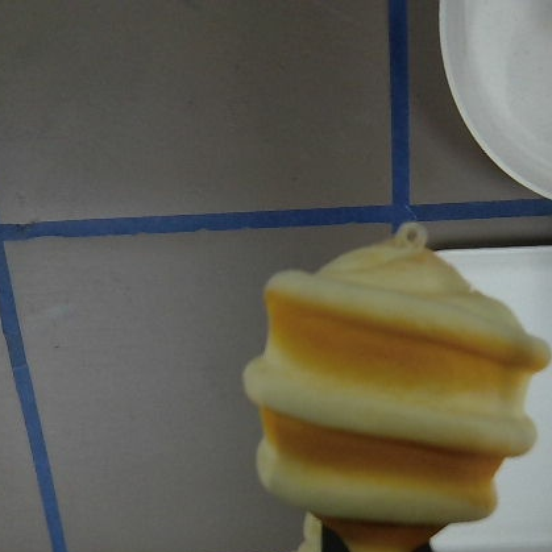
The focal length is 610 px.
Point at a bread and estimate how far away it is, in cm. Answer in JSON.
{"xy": [394, 397], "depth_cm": 11.6}
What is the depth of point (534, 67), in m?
0.331
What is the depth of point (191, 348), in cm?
38.1
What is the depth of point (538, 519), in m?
0.423
